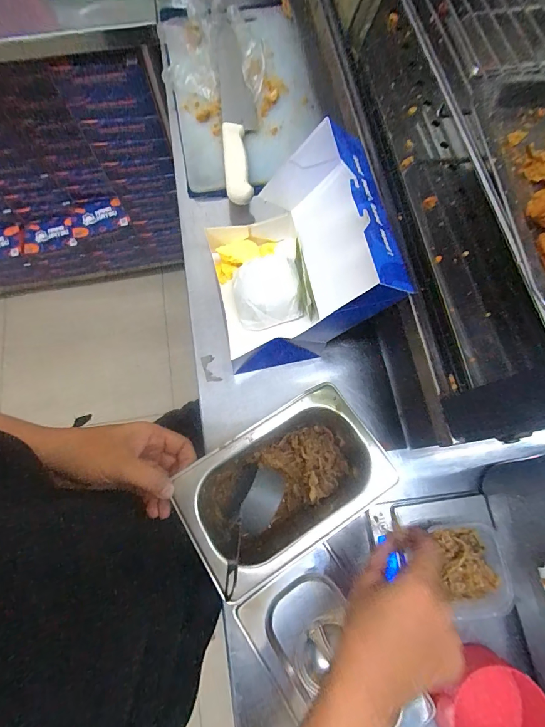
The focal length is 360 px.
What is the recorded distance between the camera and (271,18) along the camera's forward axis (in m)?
0.59

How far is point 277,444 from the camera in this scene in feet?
1.24

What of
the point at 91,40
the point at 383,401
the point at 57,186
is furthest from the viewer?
the point at 57,186

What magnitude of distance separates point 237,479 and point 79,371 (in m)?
1.35

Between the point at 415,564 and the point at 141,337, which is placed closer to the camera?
the point at 415,564

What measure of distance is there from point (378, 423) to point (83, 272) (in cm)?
125.2

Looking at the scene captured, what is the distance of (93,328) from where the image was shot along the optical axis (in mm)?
1478

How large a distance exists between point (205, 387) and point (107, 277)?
1.13 m

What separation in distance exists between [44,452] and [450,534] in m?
0.36

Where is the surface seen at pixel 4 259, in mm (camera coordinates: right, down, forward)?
(-845, -328, 1130)

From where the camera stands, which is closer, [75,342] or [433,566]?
[433,566]

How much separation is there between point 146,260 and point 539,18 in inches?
45.54

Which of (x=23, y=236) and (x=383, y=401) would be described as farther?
(x=23, y=236)

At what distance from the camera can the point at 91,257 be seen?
47.78 inches

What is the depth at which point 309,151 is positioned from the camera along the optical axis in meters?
0.36

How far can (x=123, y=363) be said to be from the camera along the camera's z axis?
1490 mm

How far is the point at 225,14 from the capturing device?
1.901ft

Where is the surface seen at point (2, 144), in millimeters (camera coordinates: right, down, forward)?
(-681, -553, 907)

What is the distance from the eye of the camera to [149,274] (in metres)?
1.38

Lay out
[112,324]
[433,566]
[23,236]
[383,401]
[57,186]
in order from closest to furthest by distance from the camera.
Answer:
[433,566], [383,401], [57,186], [23,236], [112,324]

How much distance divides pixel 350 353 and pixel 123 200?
0.93 metres

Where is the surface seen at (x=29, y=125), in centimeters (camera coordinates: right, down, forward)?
(-57.7, -56.7, 85.3)

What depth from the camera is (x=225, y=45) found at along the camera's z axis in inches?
23.42
